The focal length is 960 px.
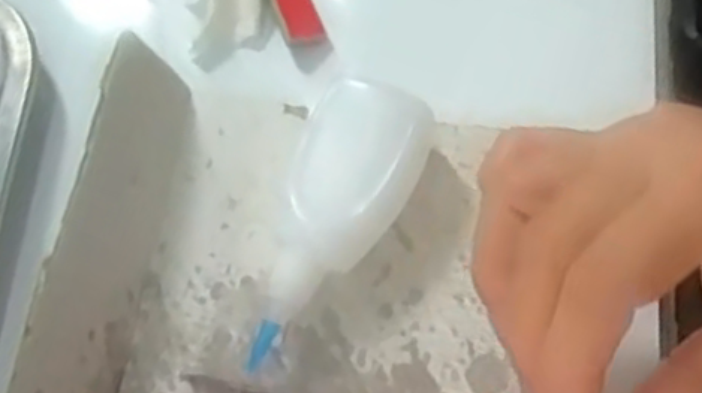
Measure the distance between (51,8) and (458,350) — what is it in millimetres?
208

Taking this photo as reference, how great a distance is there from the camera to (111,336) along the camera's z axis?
0.316 meters

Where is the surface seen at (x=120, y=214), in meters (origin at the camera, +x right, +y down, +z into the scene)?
(-0.076, 0.006, 0.323)

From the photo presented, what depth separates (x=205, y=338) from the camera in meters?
0.329

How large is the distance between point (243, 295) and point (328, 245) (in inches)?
1.59

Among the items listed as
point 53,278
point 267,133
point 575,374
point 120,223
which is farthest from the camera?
point 267,133

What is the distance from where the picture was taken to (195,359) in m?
0.326

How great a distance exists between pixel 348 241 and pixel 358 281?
0.025m

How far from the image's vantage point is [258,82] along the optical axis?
14.53 inches

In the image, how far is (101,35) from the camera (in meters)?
0.380

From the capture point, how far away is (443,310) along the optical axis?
12.99 inches

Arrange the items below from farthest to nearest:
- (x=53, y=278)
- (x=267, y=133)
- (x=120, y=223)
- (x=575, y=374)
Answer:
(x=267, y=133)
(x=120, y=223)
(x=53, y=278)
(x=575, y=374)

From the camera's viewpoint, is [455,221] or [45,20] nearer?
[455,221]

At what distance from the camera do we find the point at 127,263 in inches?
12.79

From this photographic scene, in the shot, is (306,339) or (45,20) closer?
(306,339)

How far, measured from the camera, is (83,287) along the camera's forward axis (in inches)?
11.96

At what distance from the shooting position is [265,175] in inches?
13.78

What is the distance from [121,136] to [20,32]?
69 millimetres

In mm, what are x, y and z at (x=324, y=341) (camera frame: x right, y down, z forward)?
(-9, 49, 328)

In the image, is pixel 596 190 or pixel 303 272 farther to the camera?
pixel 303 272

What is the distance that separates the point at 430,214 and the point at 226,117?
3.31 inches

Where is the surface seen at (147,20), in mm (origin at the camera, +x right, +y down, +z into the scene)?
(-80, -69, 379)

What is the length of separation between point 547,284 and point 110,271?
15.0 cm
